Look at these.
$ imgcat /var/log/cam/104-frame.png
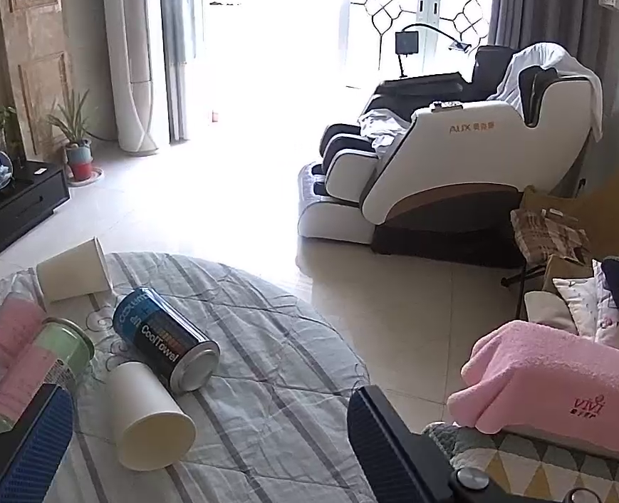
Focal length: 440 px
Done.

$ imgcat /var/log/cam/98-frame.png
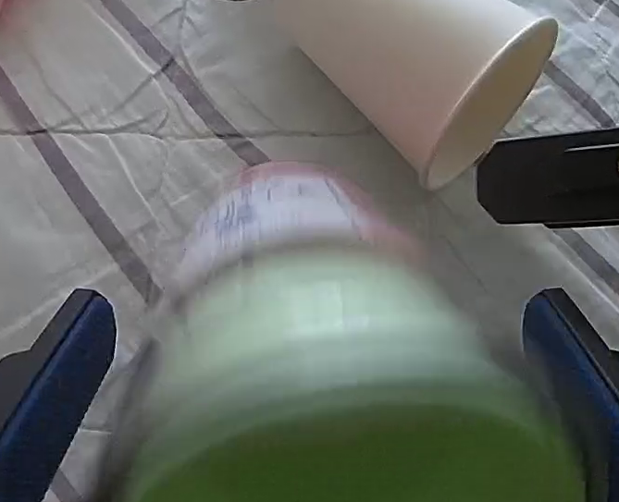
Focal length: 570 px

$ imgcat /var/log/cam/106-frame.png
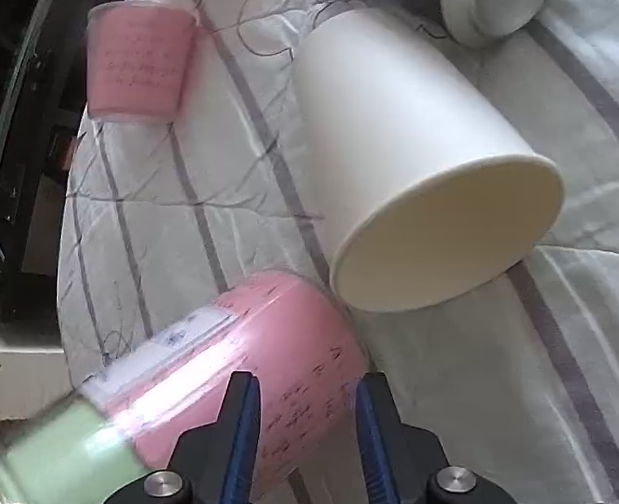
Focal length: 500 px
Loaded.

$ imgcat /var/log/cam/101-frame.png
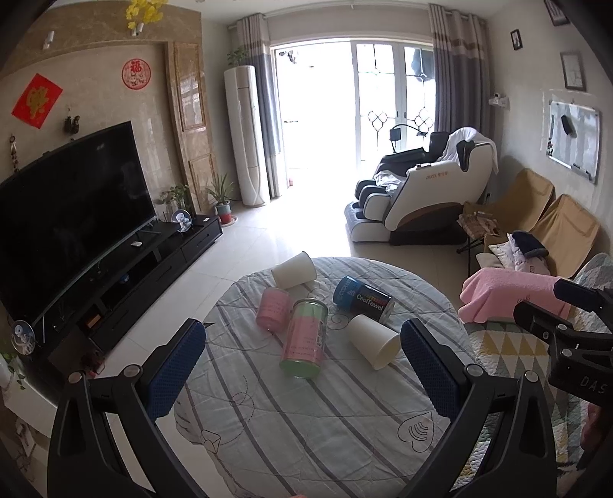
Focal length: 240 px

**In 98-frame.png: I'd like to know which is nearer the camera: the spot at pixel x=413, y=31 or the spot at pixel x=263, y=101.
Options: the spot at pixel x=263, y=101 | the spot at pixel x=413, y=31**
the spot at pixel x=413, y=31

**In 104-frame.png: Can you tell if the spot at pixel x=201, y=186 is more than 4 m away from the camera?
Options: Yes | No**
No

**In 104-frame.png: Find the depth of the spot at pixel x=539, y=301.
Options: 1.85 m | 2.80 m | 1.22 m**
1.22 m

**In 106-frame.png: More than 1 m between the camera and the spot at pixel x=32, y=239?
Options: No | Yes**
Yes

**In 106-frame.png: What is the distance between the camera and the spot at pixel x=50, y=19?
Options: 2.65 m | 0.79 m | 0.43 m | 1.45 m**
1.45 m

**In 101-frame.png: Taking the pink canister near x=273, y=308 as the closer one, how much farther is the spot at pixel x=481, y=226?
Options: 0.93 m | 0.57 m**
0.93 m

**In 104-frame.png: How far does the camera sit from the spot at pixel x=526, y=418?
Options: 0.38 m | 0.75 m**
0.75 m

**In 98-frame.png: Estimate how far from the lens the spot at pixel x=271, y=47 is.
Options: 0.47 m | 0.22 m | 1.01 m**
0.22 m

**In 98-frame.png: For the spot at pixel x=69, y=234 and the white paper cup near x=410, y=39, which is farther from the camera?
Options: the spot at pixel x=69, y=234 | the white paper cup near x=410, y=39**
the spot at pixel x=69, y=234

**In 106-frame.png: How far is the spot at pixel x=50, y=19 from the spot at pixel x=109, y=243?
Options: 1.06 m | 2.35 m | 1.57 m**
1.57 m

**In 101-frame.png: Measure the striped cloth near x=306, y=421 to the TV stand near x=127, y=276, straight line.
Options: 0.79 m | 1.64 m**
1.64 m

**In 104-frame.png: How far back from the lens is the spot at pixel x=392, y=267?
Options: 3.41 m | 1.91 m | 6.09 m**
1.91 m

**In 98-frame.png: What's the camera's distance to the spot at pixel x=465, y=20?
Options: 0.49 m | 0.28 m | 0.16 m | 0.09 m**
0.16 m

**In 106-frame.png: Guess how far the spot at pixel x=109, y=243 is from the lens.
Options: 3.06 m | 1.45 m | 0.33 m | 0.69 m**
0.33 m

